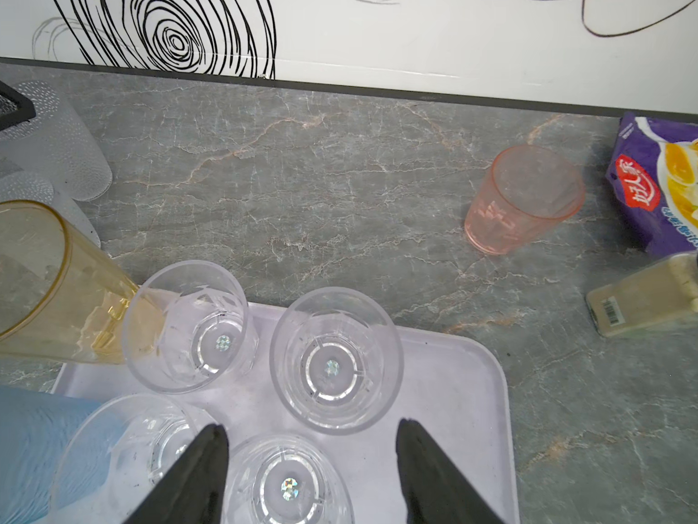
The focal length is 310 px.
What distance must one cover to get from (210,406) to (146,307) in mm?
101

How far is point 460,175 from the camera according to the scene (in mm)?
376

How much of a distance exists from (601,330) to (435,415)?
171mm

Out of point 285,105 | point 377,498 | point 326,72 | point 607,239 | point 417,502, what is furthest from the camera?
point 326,72

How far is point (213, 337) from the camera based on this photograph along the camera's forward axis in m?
0.268

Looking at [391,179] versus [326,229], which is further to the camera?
[391,179]

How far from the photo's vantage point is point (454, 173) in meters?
0.377

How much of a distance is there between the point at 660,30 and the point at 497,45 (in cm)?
16.1

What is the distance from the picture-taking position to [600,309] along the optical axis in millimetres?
308

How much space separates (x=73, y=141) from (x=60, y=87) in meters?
0.223

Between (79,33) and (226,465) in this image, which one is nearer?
(226,465)

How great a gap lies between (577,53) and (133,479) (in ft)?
2.055

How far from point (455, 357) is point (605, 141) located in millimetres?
327

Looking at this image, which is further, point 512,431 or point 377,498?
point 512,431

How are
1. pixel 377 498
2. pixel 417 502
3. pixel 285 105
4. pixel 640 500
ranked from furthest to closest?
pixel 285 105, pixel 640 500, pixel 377 498, pixel 417 502

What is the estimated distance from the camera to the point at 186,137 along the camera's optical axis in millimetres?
367

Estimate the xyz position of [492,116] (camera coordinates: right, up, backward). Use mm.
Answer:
(180, 175, -419)

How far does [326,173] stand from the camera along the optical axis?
1.190 feet

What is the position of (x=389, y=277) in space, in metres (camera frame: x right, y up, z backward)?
(0.038, -0.015, -0.316)

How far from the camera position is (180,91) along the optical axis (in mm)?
400

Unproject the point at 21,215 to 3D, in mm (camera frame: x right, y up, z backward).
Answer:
(-197, 26, -158)

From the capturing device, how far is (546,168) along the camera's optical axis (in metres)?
0.299

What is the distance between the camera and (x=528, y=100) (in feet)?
1.508
